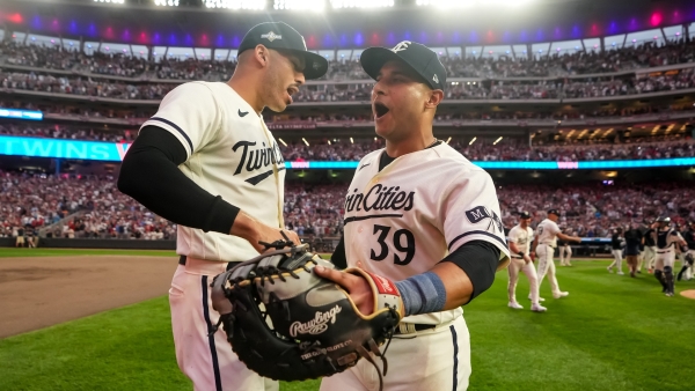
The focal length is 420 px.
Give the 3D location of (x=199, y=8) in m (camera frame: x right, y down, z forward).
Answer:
(-15.76, -19.96, 45.31)

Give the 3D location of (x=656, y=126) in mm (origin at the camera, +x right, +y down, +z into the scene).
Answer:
(31419, -7015, 43219)

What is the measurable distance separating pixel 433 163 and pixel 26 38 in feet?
210

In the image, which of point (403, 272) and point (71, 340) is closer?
point (403, 272)

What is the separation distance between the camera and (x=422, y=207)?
2031 millimetres

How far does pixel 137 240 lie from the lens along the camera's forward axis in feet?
89.8

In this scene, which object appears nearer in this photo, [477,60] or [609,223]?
[609,223]

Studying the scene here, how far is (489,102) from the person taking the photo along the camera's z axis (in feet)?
147

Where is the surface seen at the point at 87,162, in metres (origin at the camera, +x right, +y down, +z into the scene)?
(-27.39, -3.48, 44.72)

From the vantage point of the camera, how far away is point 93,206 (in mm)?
35562

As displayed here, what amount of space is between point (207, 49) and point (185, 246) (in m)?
57.6

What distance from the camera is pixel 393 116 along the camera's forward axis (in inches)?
89.3

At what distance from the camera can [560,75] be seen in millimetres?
46719

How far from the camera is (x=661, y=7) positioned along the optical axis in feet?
138

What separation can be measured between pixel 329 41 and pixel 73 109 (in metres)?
29.9

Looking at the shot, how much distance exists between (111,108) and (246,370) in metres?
54.6

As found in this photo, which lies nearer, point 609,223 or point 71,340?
point 71,340

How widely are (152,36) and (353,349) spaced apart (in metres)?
59.1

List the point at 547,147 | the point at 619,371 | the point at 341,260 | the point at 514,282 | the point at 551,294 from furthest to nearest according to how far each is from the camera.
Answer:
the point at 547,147, the point at 551,294, the point at 514,282, the point at 619,371, the point at 341,260

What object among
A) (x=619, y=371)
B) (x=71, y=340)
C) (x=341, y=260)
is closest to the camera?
(x=341, y=260)

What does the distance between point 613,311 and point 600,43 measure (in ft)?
166

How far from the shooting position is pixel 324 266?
1256 millimetres

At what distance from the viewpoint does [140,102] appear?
46438 millimetres
